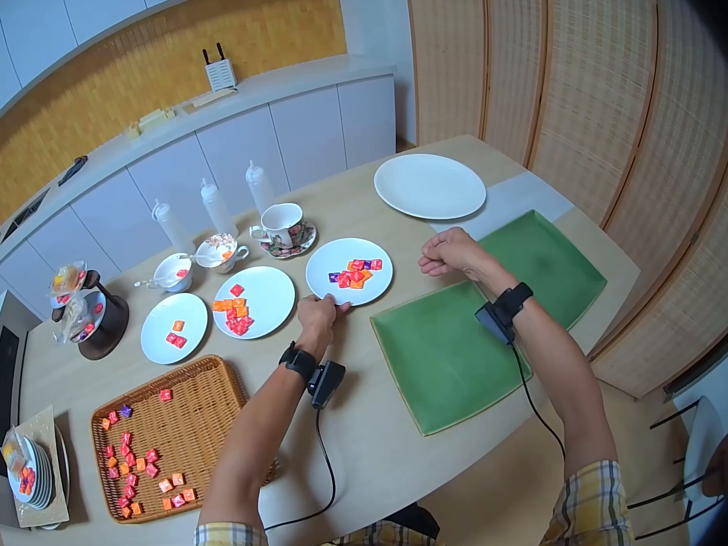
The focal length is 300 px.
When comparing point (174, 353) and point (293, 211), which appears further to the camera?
point (293, 211)

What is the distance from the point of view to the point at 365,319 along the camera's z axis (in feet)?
1.79

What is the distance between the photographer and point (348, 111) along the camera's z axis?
5.812 feet

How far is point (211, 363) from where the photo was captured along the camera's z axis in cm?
48.7

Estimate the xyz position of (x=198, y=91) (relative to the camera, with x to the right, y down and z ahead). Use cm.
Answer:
(-118.3, -139.4, 170.6)

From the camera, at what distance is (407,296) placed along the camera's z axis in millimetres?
577

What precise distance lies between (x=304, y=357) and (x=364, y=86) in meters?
1.90

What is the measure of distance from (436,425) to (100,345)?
2.466ft

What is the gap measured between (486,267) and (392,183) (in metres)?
0.46

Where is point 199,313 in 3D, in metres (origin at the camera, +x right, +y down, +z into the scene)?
(-0.340, 0.086, 0.556)

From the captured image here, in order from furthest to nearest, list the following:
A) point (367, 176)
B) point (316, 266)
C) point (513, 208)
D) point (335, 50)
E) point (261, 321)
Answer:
point (335, 50) → point (367, 176) → point (513, 208) → point (316, 266) → point (261, 321)

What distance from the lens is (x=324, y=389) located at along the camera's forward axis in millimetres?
397

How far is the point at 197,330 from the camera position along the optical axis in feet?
1.75

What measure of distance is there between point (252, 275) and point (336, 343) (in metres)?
0.24

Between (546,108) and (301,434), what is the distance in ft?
4.89

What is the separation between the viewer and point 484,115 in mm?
1515

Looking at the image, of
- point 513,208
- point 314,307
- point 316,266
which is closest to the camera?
point 314,307

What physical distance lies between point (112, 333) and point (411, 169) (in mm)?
903

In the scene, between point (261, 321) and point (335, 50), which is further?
point (335, 50)

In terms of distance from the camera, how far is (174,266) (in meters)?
0.62

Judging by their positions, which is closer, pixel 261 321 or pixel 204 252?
pixel 261 321

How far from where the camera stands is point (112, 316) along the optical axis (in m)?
0.55

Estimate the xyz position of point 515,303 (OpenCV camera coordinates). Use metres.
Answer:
(0.204, 0.039, 0.364)
